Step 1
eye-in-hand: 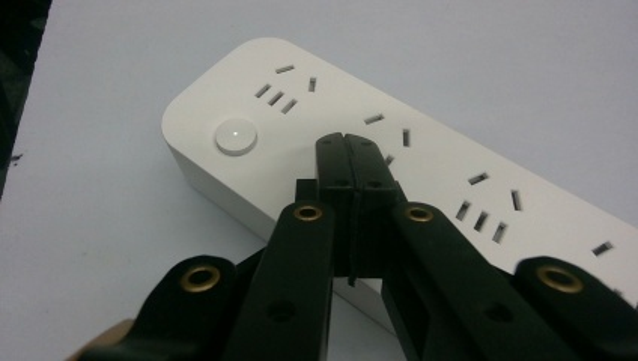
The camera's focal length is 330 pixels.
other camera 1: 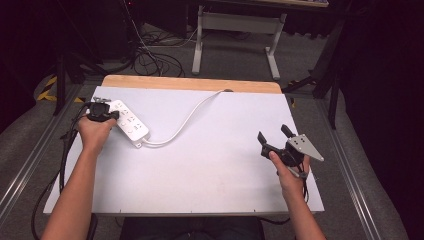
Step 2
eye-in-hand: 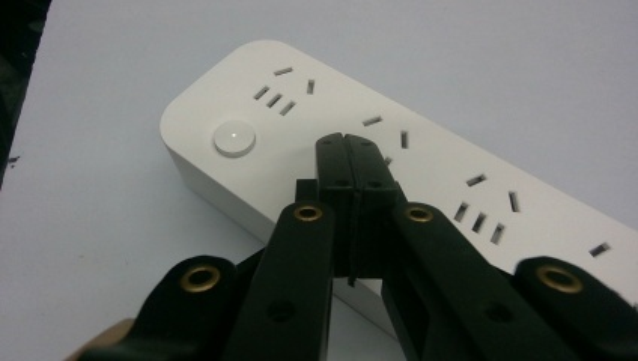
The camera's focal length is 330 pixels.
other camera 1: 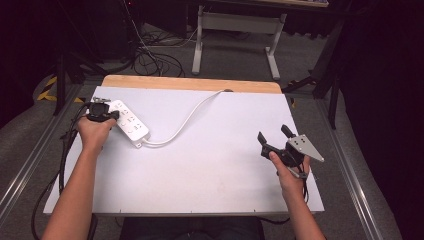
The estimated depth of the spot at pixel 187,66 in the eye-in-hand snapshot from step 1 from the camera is 0.170 m.
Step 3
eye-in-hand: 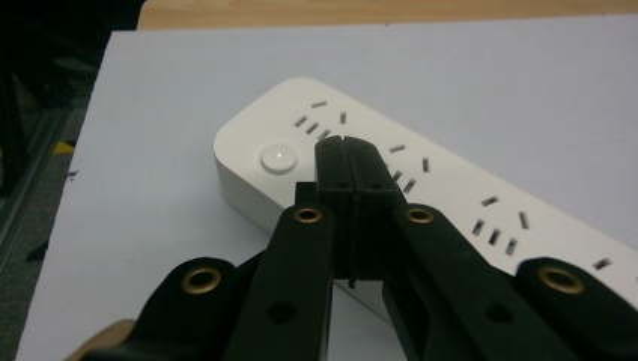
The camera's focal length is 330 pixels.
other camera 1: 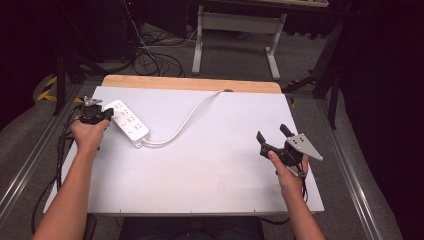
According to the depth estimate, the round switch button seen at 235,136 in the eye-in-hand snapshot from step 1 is 0.112 m from the camera.
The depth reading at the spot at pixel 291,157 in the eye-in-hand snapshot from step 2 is 0.111 m.
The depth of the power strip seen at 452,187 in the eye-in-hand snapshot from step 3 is 0.128 m.
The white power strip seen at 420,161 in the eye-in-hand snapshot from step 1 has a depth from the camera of 0.111 m.
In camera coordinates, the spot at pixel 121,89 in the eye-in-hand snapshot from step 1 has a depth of 0.161 m.
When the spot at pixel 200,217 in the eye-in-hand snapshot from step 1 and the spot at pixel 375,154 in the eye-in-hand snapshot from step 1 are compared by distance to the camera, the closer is the spot at pixel 375,154 in the eye-in-hand snapshot from step 1.
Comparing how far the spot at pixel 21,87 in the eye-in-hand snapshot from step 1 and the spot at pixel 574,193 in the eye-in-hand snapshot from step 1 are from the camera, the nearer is the spot at pixel 574,193 in the eye-in-hand snapshot from step 1.
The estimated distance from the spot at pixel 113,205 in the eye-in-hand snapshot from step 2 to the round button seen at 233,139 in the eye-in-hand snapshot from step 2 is 0.063 m.
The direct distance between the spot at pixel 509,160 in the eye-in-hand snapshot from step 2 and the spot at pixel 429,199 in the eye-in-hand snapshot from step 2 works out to 0.071 m.
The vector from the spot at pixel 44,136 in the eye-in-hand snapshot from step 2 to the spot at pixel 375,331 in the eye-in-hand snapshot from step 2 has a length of 0.165 m.
